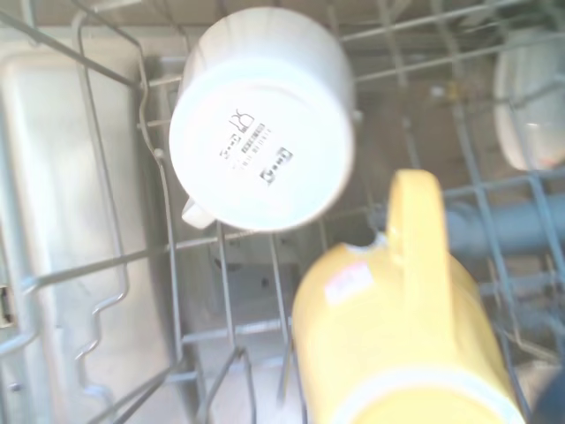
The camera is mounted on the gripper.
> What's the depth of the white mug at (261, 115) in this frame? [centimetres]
23.6 cm.
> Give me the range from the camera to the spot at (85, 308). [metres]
The camera is 0.409 m from the spot at (85, 308).
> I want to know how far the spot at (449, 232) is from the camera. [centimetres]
It's 31.0 cm away.
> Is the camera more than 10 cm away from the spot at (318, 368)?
Yes.
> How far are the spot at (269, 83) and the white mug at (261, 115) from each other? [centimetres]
Roughly 1.5 cm in a straight line.
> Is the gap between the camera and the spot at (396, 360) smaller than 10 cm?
No.
